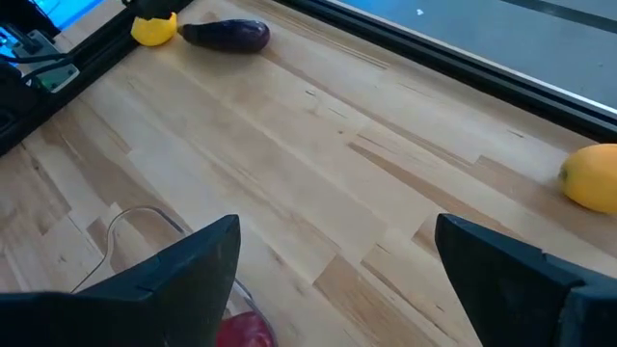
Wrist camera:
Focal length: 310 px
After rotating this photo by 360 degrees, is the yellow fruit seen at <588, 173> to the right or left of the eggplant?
right
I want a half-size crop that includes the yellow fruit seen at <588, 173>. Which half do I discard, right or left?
left
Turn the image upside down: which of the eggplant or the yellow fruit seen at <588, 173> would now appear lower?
the eggplant
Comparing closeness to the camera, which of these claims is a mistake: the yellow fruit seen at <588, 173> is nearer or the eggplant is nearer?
the eggplant is nearer
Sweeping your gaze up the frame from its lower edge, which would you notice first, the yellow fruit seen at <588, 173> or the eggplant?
the yellow fruit
